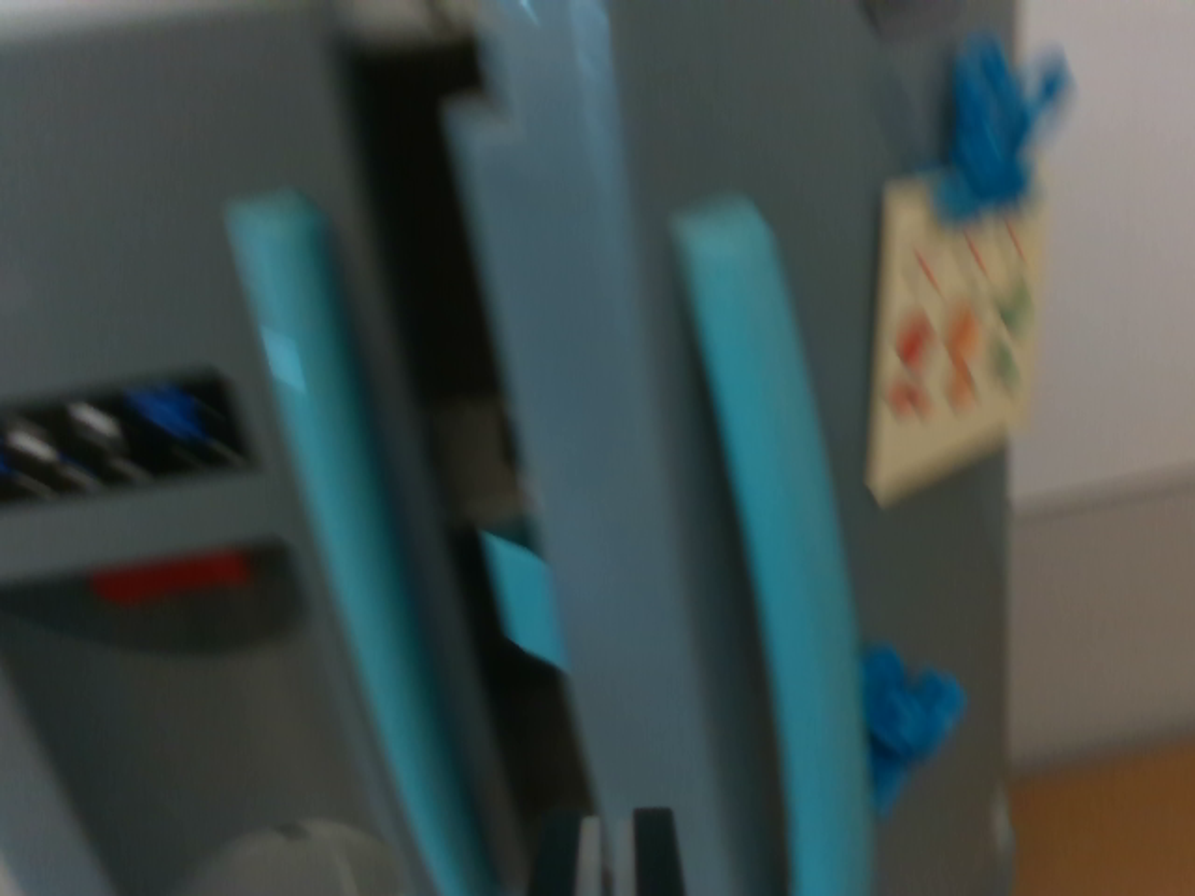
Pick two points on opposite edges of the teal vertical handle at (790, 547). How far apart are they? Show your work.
Actual size: about 2.0 cm
Edges: (748, 555), (840, 539)
Apparent size = sqrt((840 - 748)^2 + (555 - 539)^2) = 93 px
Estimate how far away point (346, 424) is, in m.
0.29
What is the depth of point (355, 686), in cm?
34.8
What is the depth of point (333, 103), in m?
0.27
